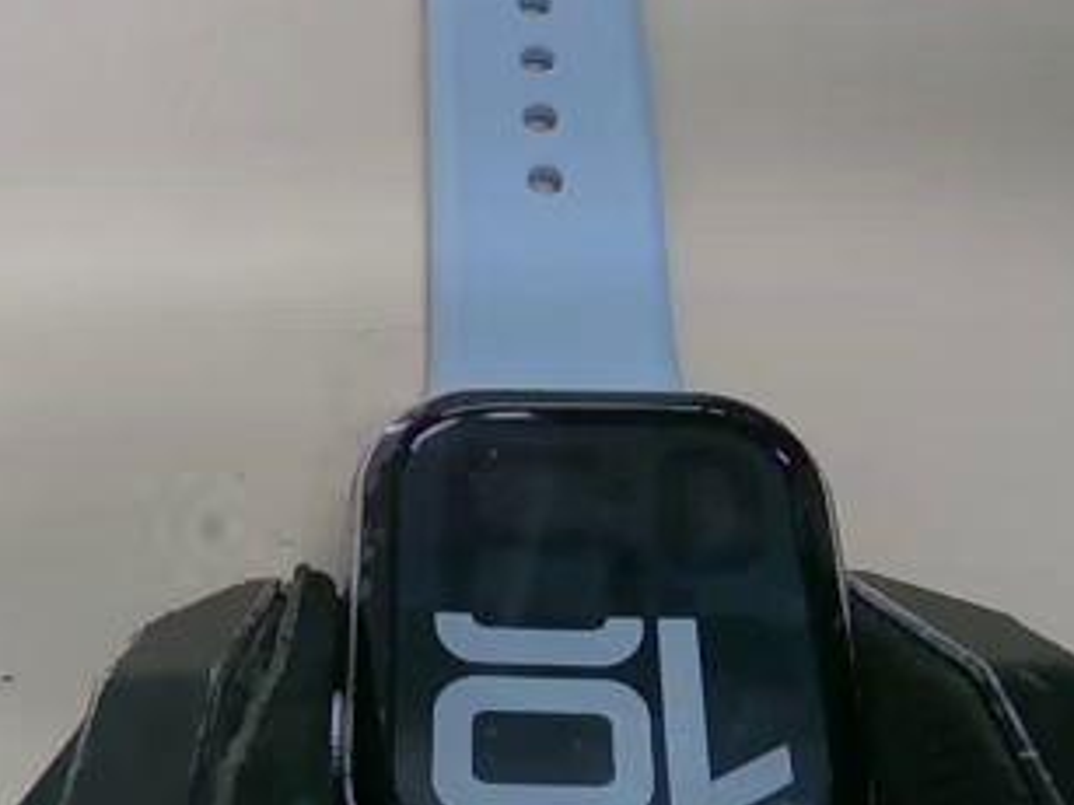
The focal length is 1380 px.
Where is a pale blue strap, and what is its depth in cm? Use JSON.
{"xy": [550, 285], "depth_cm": 12.1}
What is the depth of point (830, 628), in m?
0.090
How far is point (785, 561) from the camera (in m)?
0.092
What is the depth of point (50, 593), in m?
0.108
